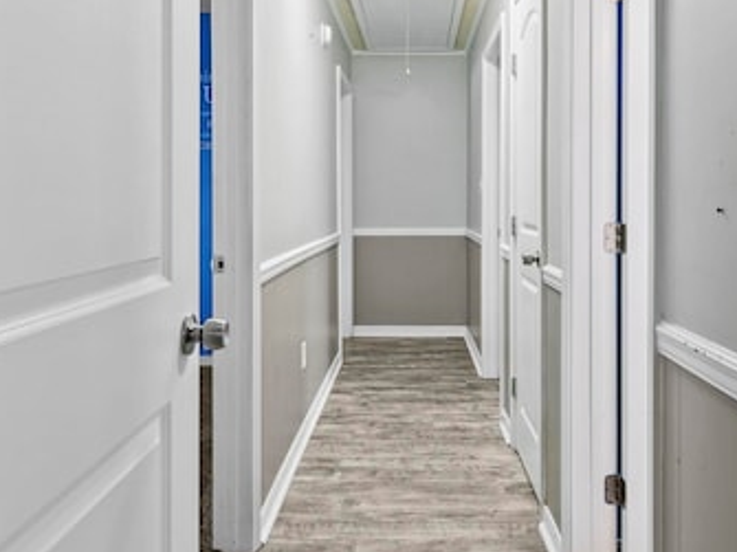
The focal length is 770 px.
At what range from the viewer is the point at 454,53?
580 centimetres

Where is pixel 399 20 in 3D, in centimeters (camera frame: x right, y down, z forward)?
(20, -165, 484)

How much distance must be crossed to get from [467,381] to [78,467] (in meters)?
3.97

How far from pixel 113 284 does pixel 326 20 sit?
11.9 ft

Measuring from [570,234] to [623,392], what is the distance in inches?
18.2

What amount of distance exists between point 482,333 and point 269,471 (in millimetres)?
2294

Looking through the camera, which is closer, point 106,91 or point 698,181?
point 106,91

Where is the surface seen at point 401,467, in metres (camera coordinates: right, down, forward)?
(0.14, 0.77, 3.24)

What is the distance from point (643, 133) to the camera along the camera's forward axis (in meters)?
2.04

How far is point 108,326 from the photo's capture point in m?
0.91

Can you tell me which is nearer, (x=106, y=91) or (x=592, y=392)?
(x=106, y=91)

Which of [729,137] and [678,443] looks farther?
[678,443]

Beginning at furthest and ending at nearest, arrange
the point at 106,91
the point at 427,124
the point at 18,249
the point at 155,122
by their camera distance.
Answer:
the point at 427,124, the point at 155,122, the point at 106,91, the point at 18,249

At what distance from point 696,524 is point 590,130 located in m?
1.15

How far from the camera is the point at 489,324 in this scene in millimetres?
4649

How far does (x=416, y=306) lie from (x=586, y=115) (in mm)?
4050

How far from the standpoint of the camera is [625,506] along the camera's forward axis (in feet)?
7.04

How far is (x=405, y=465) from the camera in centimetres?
326

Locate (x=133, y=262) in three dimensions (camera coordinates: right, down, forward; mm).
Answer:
(-294, -19, 989)

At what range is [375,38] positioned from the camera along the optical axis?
5357 mm

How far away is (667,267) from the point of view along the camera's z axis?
135cm

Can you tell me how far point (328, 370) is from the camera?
459 cm

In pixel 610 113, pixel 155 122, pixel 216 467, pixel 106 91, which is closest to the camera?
pixel 106 91
